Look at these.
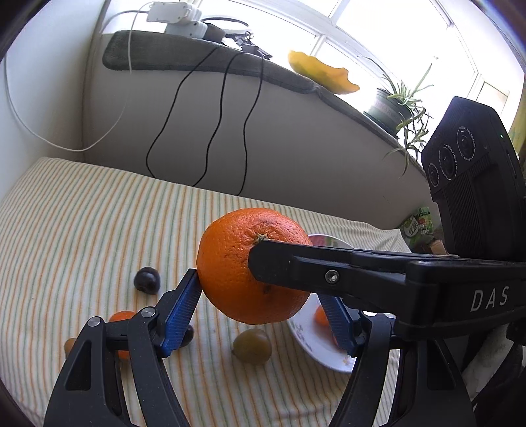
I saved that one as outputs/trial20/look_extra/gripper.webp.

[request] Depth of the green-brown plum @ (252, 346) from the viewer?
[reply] 13.4 centimeters.
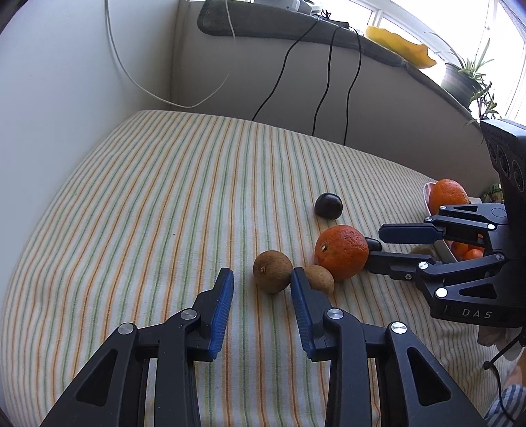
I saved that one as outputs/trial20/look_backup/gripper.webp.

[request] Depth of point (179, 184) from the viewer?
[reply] 17.2 centimeters.
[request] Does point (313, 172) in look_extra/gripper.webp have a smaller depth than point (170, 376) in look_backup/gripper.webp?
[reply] No.
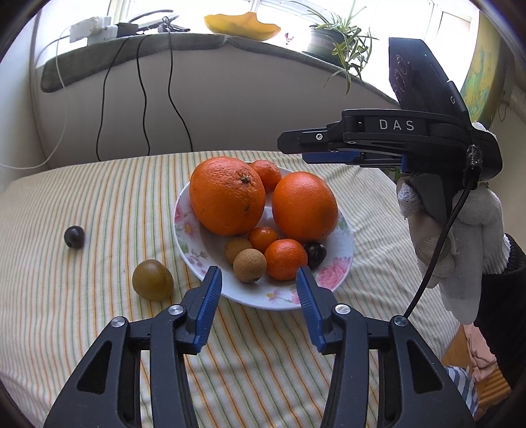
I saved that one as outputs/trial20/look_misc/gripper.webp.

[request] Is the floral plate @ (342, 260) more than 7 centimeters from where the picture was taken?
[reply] Yes.
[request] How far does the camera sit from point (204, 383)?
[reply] 10.3 centimeters.
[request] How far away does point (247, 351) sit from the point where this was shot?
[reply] 12.7 centimeters.
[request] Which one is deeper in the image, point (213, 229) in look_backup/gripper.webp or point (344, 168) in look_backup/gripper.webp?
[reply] Point (344, 168) in look_backup/gripper.webp.
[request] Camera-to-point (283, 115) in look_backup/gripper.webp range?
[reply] 40.1 centimeters.
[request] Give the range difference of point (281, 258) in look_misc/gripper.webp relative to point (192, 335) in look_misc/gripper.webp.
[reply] 8.9 centimeters.
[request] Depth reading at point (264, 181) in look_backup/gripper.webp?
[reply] 19.8 centimeters.
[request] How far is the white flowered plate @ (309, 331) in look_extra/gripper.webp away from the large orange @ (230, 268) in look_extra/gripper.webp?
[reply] 13.2 centimeters.
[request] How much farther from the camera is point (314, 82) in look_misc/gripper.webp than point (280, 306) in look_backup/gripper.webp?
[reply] 28.4 centimeters.
